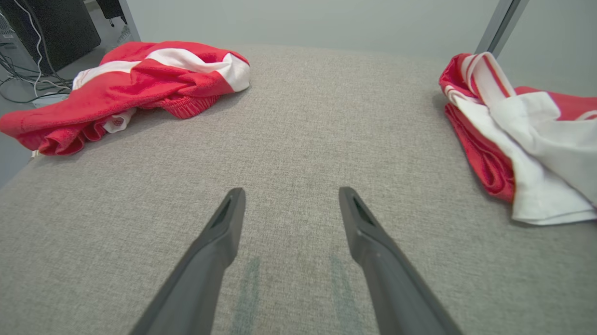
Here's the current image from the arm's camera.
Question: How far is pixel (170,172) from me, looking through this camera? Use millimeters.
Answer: 182 millimeters

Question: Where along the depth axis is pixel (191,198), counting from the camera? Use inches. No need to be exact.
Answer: 7 inches

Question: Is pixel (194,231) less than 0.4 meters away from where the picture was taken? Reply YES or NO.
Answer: YES

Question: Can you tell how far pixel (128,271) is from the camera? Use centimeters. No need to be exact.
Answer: 14 centimeters

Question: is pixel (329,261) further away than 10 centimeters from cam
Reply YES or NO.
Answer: YES

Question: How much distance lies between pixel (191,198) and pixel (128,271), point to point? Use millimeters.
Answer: 57 millimeters

